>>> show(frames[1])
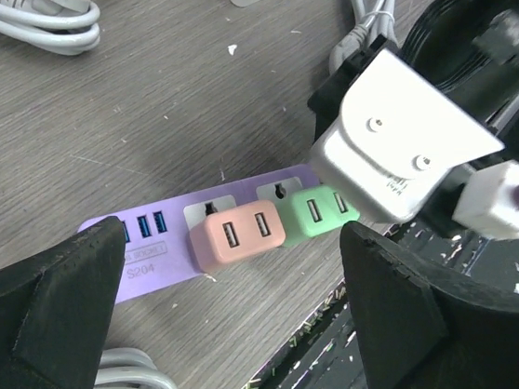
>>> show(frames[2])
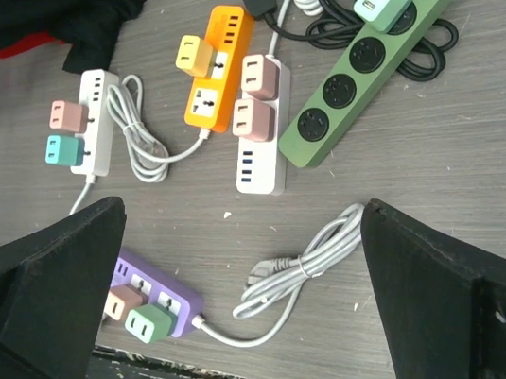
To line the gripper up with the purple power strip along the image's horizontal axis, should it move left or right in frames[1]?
left
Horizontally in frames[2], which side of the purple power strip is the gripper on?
right
